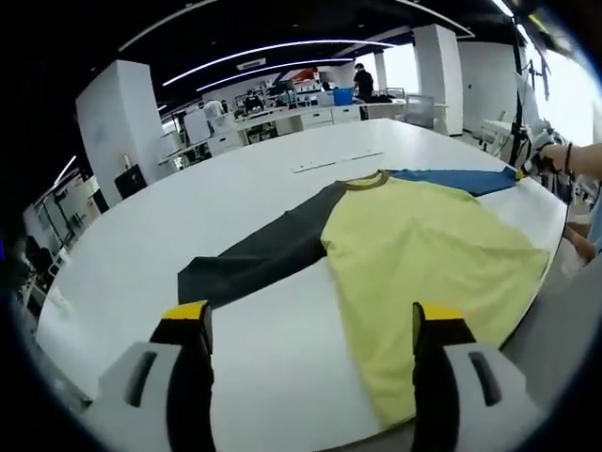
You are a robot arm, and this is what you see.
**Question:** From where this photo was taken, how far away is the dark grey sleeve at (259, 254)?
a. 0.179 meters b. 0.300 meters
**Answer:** b. 0.300 meters

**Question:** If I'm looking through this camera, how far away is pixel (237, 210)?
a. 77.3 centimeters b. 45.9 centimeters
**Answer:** b. 45.9 centimeters

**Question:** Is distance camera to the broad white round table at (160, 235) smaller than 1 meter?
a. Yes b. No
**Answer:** a. Yes

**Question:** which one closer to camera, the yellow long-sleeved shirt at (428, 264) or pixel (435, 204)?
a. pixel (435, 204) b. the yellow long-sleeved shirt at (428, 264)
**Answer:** b. the yellow long-sleeved shirt at (428, 264)

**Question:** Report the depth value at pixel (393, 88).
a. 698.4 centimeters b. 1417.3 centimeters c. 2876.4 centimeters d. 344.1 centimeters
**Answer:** d. 344.1 centimeters

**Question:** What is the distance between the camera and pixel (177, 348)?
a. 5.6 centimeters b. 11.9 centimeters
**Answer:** a. 5.6 centimeters

